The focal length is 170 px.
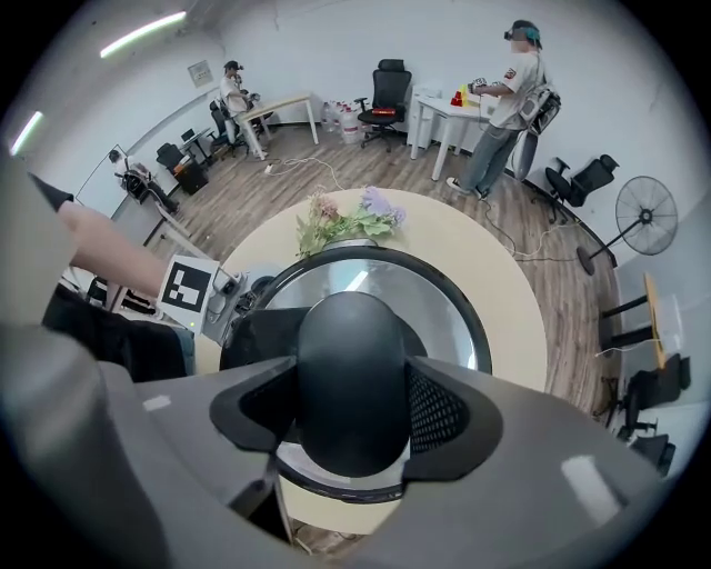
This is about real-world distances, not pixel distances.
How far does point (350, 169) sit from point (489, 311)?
2141mm

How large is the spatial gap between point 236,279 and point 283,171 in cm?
250.3

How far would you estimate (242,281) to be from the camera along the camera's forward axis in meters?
0.22

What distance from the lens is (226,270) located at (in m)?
0.46

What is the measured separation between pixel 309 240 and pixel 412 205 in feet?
1.17

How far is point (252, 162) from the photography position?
2.31 meters

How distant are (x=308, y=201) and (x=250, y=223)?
1.52 metres

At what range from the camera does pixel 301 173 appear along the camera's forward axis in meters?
1.95

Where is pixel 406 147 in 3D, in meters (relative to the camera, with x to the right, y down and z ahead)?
(0.779, -1.963, 2.068)

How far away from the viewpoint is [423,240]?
1.500 feet

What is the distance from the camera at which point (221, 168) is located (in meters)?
2.48

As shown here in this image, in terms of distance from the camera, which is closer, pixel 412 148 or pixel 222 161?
pixel 412 148

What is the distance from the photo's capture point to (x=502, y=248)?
0.42m

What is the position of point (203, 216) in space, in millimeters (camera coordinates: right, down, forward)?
(-2196, -918, 1887)

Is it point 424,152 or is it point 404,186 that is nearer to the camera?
point 404,186

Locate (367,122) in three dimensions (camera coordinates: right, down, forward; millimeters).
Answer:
(175, -2041, 1722)

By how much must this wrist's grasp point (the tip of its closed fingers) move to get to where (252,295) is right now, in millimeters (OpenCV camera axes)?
(-148, -28, 128)

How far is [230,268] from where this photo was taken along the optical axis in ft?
1.53

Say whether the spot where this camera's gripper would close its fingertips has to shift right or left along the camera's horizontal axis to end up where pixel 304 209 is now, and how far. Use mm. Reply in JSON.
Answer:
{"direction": "left", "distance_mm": 160}

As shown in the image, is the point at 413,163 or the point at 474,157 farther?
the point at 413,163

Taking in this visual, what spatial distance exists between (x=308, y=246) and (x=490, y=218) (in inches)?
74.80

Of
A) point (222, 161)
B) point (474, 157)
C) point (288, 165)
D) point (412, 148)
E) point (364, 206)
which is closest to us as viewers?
point (364, 206)

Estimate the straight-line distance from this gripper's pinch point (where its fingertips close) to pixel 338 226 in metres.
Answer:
0.38

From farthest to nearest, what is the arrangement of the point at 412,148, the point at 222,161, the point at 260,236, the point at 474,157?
the point at 222,161 → the point at 412,148 → the point at 474,157 → the point at 260,236

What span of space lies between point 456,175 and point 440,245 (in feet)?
6.71

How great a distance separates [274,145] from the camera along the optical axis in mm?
2526
